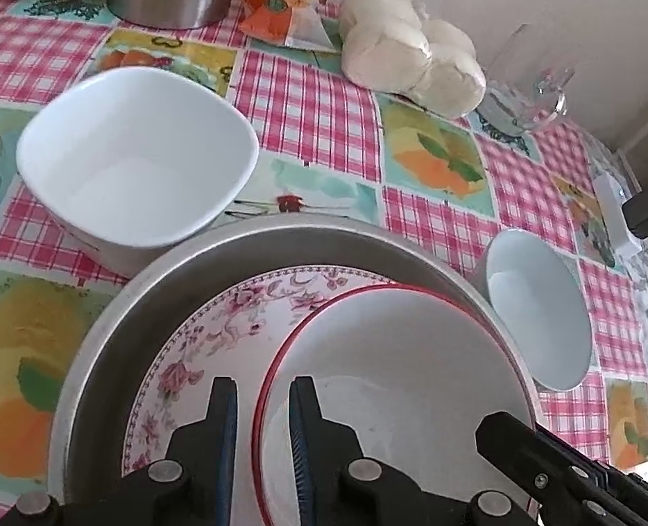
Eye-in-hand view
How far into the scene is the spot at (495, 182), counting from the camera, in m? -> 0.387 m
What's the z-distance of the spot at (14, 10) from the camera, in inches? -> 10.9 in
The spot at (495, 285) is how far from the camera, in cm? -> 28.0 cm
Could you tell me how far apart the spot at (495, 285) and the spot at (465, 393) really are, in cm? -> 14.4 cm
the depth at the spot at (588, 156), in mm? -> 541 mm
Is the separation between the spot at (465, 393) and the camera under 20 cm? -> yes
